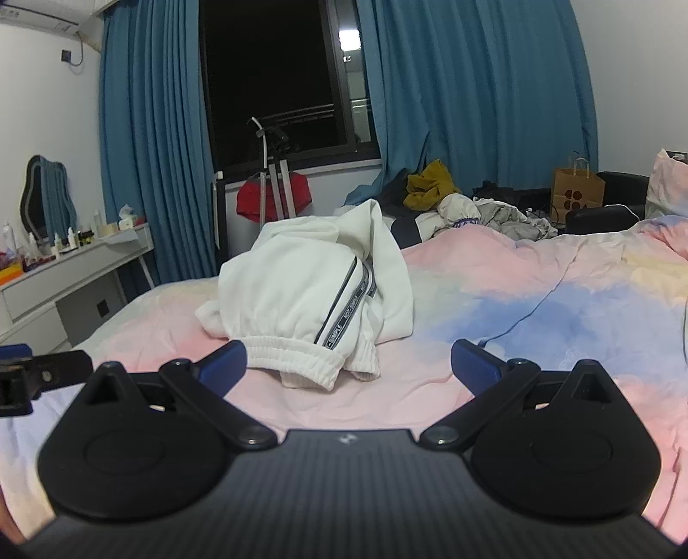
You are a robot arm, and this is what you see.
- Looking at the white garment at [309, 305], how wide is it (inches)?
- 13.8in
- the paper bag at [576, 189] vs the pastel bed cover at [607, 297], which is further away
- The paper bag
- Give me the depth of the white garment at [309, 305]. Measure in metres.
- 0.416m
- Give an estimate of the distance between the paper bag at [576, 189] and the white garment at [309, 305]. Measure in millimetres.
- 1643mm
